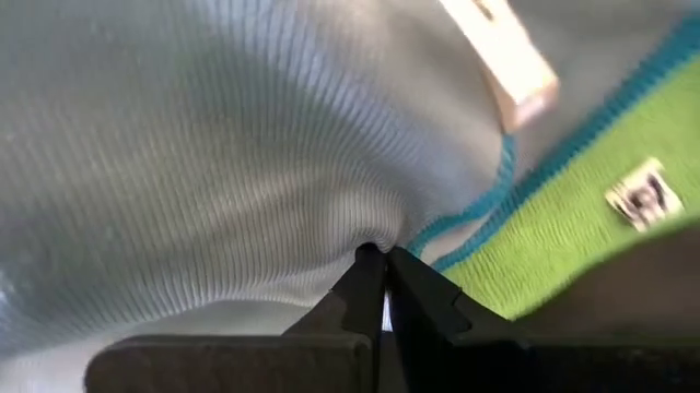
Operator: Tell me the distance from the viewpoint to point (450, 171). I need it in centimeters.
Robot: 11.8 centimeters
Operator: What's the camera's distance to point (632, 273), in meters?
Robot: 0.156 meters
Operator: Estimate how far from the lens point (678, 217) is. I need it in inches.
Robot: 5.8 inches
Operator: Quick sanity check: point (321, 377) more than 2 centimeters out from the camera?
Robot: Yes
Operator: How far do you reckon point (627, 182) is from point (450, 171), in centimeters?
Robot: 8.0 centimeters
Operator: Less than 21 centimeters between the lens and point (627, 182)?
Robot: Yes
